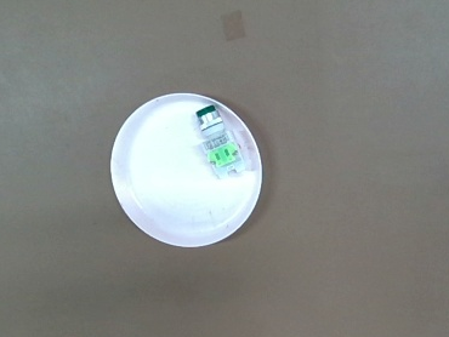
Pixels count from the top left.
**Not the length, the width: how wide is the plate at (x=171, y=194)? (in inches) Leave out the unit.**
7

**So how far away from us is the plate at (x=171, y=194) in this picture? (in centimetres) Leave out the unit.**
59

